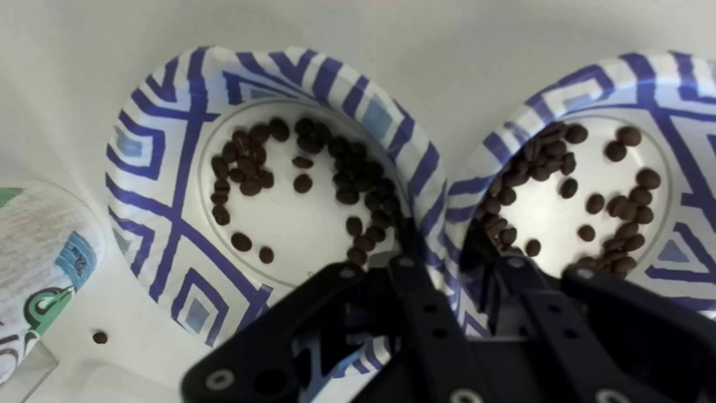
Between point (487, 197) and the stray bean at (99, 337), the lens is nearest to point (487, 197).
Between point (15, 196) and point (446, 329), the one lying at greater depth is point (15, 196).
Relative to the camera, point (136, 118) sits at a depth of 6.5 inches.
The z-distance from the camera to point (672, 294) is 7.1 inches.
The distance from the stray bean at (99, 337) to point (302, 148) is 7.3 inches.
